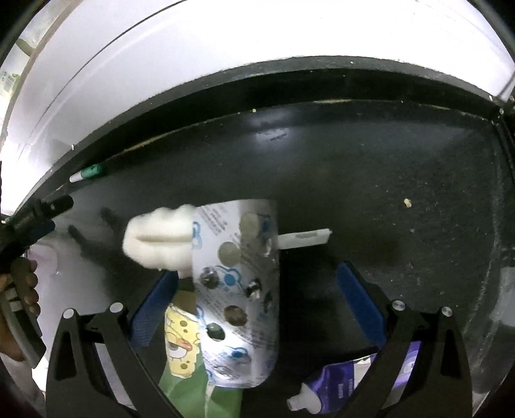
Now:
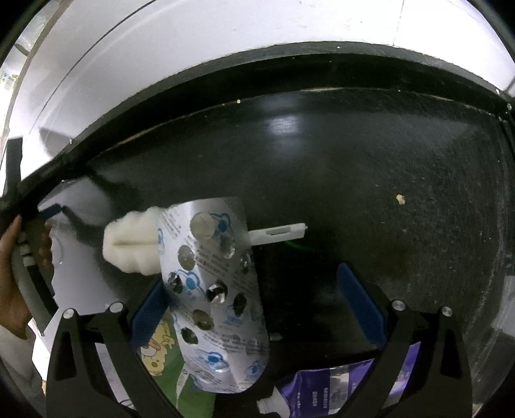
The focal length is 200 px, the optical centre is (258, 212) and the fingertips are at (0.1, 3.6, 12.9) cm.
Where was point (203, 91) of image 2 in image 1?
[223, 99]
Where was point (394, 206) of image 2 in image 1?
[403, 209]
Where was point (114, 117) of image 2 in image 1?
[123, 123]
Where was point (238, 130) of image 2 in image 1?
[258, 138]
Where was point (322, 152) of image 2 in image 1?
[338, 161]
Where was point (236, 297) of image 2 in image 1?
[266, 294]
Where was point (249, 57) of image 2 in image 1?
[269, 68]
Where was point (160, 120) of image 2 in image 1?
[173, 127]
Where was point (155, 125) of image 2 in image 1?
[166, 132]
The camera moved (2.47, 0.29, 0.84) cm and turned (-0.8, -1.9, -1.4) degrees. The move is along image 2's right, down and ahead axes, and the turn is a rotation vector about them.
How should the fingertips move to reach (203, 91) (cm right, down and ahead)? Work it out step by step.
In image 1: (223, 99)
Lens distortion: too large to triangulate
Estimated depth ≈ 15.8 cm
Right of the camera ≈ -5.2 cm
Down from the camera ≈ -11.4 cm
Offset = (right, down, depth) - fingertips = (-5.2, -11.4, 15.8) - (0.1, 3.6, 12.9) = (-5.3, -15.0, 2.9) cm
Between the fingers? no
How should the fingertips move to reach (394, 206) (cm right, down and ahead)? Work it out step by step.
In image 1: (403, 209)
Lens distortion: too large to triangulate
Estimated depth ≈ 11.9 cm
Right of the camera ≈ 9.7 cm
Down from the camera ≈ -0.4 cm
Offset = (right, down, depth) - fingertips = (9.7, -0.4, 11.9) - (0.1, 3.6, 12.9) = (9.6, -4.0, -1.0) cm
Between the fingers? no
